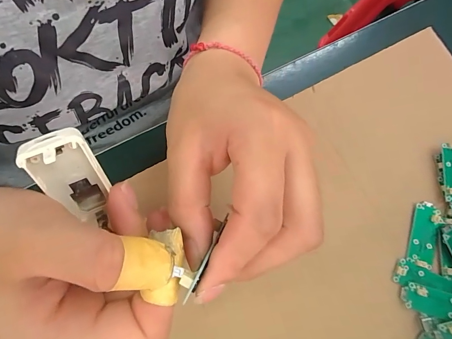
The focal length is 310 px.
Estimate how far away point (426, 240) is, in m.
0.236
